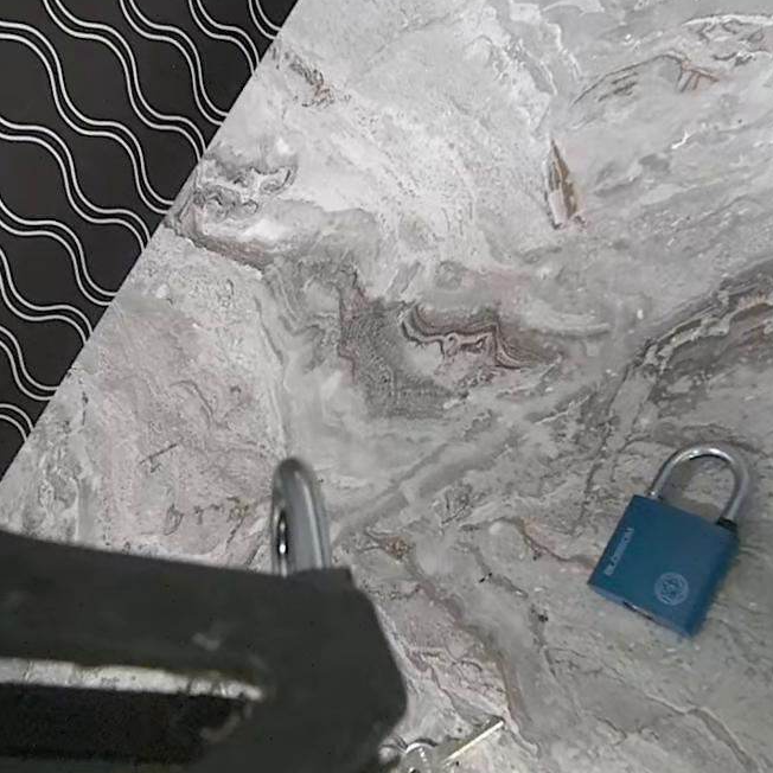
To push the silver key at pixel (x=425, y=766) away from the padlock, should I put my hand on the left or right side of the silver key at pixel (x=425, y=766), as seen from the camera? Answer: Right
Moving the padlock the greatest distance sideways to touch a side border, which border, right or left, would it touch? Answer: Left
